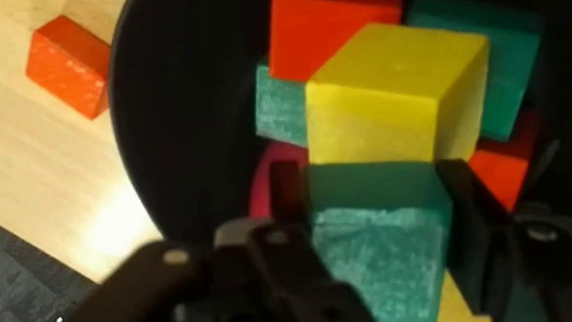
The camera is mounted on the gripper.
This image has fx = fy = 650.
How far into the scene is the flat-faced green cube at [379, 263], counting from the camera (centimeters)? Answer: 15.1 cm
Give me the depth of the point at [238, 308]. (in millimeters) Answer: 117 mm
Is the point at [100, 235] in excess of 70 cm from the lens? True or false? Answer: false
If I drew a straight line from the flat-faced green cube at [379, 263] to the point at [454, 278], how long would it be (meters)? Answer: 0.023 m
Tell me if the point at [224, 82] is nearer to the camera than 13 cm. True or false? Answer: false
